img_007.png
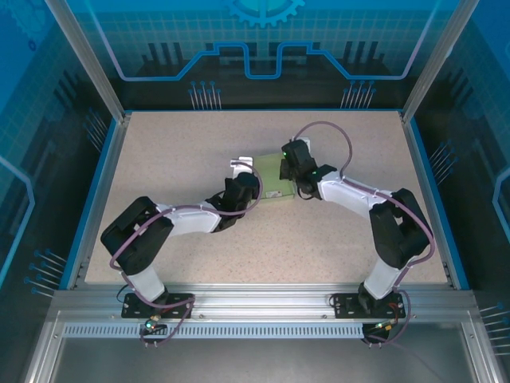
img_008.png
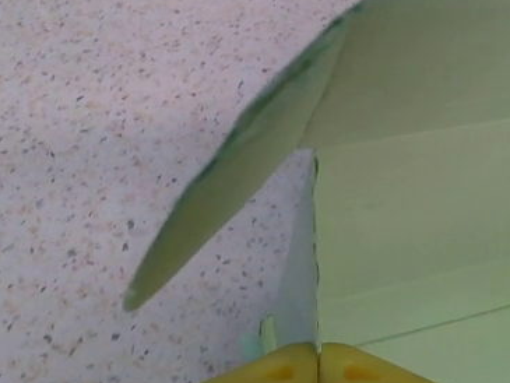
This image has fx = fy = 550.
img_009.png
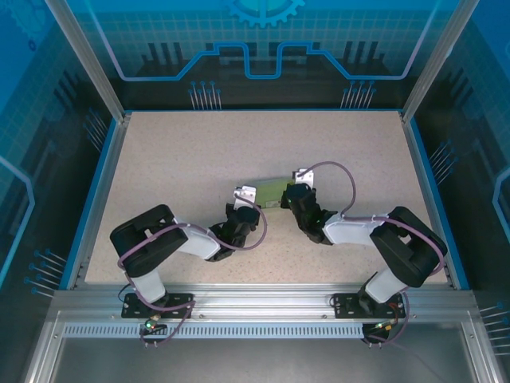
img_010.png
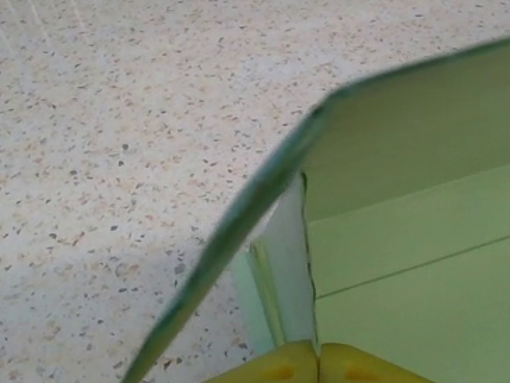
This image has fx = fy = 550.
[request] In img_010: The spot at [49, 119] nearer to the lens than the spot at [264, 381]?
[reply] no
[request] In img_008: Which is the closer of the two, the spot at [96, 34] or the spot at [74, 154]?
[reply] the spot at [74, 154]
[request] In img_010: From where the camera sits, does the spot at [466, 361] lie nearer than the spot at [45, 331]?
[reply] yes
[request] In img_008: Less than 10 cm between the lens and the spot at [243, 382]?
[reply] yes
